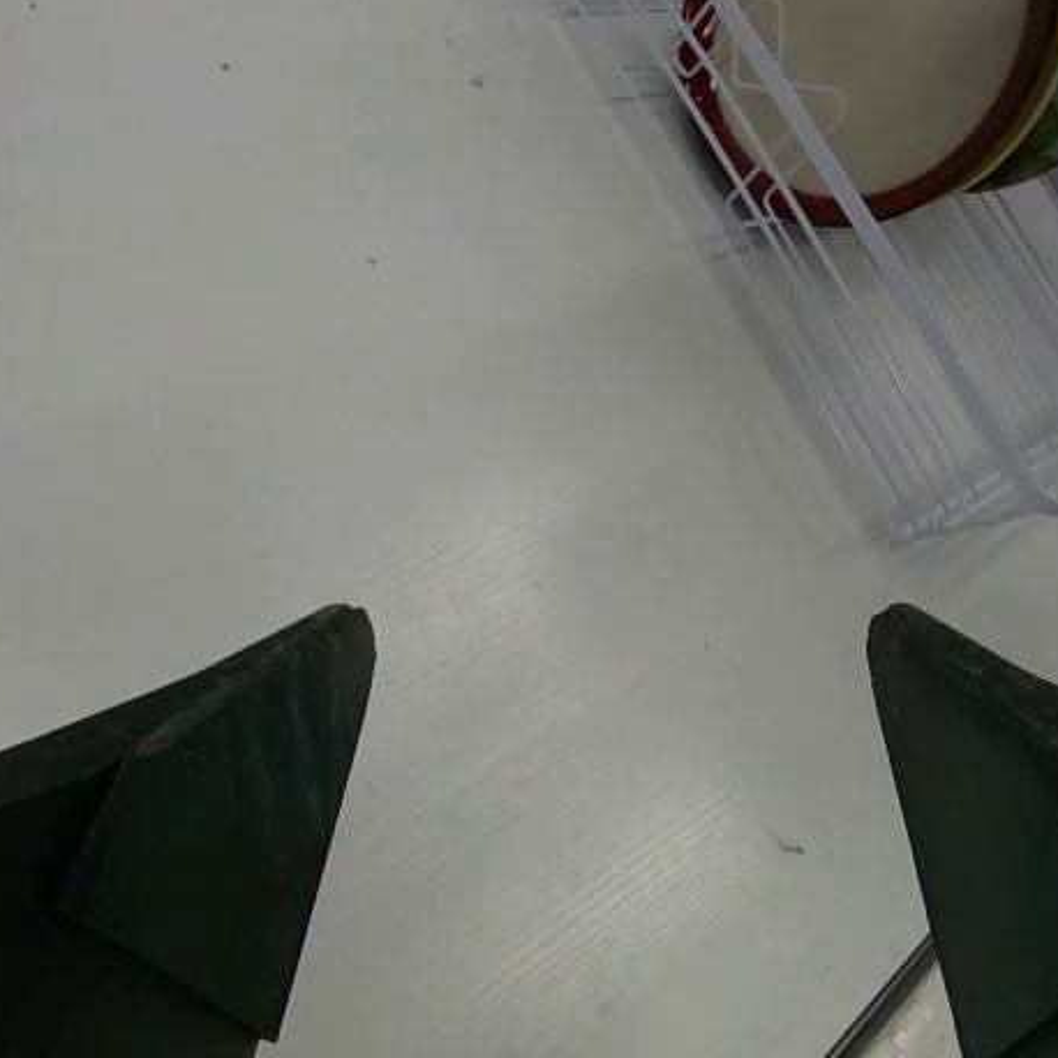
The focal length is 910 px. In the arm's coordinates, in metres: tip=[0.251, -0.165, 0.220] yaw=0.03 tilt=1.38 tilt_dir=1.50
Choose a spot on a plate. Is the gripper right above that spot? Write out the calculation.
Plate: pixel (913, 51)
Where the gripper would land: (373, 802)
Offset right in the picture ~ 0.212 m
Offset up in the picture ~ 0.385 m
Picture right, in the arm's axes = (cos(yaw), sin(yaw)) = (cos(0.03), sin(0.03)) = (1.000, 0.030)
Picture up, in the arm's axes = (-sin(yaw), cos(yaw)) = (-0.030, 1.000)
Move = offset right * picture right + offset up * picture up = 0.212 * (1.000, 0.030) + 0.385 * (-0.030, 1.000) = (0.200, 0.391) m
New position = tip + move = (0.251, -0.165) + (0.200, 0.391) = (0.451, 0.226) m
Distance to move = sqrt(0.200**2 + 0.391**2) = 0.439 m
Lined up (within 0.02 m)? 0.439 >= 0.02, so no
